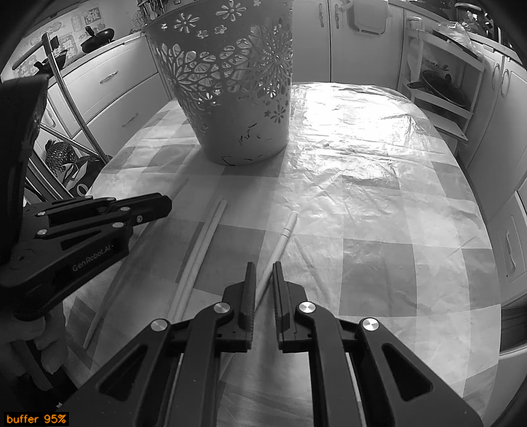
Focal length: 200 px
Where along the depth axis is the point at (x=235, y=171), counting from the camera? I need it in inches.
7.6 inches
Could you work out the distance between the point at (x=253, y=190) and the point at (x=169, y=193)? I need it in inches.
3.4 inches
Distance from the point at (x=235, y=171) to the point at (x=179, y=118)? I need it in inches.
7.7 inches
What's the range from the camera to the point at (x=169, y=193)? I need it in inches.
7.4 inches
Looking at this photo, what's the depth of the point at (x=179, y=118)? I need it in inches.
11.3 inches
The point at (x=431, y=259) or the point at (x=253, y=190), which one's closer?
the point at (x=431, y=259)
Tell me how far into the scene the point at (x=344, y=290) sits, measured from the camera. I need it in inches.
4.5 inches
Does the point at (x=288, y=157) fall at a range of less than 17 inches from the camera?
yep
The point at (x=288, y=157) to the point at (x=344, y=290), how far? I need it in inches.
5.4 inches
